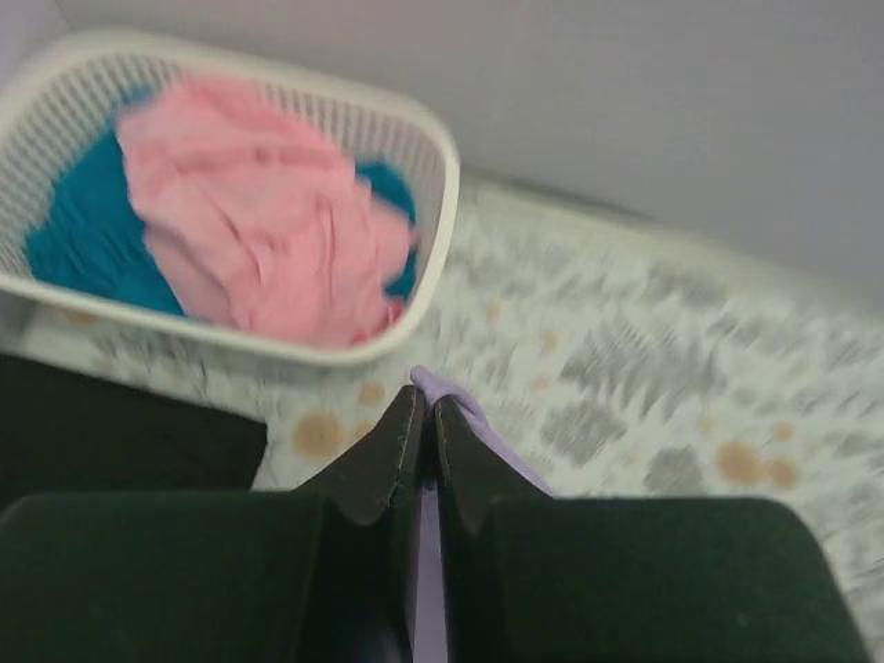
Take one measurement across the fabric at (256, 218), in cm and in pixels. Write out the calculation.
Physical span: about 18.4 cm
Edges: (177, 296), (332, 145)
Span in pixels = sqrt((332 - 177)^2 + (296 - 145)^2) = 216 px
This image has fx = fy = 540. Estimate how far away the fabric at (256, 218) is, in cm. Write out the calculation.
Distance = focal length * physical span / span in pixels = 540 * 18.4 / 216 = 46.0 cm
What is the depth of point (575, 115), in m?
0.447
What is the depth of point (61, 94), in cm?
42.5
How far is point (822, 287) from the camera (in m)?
0.545
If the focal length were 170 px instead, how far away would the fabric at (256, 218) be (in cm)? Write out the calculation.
Distance = focal length * physical span / span in pixels = 170 * 18.4 / 216 = 14.5 cm
